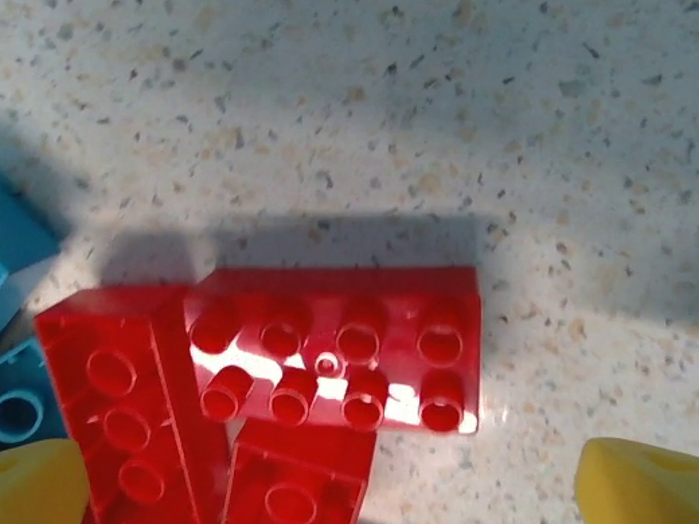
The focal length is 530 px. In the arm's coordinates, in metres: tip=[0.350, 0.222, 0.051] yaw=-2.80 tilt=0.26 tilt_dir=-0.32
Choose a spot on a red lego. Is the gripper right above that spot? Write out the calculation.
Red lego: at (360, 348)
Where the gripper would land: (347, 406)
Gap right in the picture ≈ 0.002 m
Gap up in the picture ≈ 0.013 m
Picture right, in the arm's axes = (cos(yaw), sin(yaw)) = (cos(-2.80), sin(-2.80)) = (-0.942, -0.335)
Picture up, in the arm's axes = (-sin(yaw), cos(yaw)) = (0.335, -0.942)
Move = gap right * picture right + gap up * picture up = 0.002 * (-0.942, -0.335) + 0.013 * (0.335, -0.942) = (0.002, -0.013) m
Target = tip + move = (0.350, 0.222) + (0.002, -0.013) = (0.352, 0.209) m
Distance to move = sqrt(0.002^2 + (-0.013)^2) = 0.013 m
Lined up (within 0.02 m)? 0.013 < 0.02, so yes
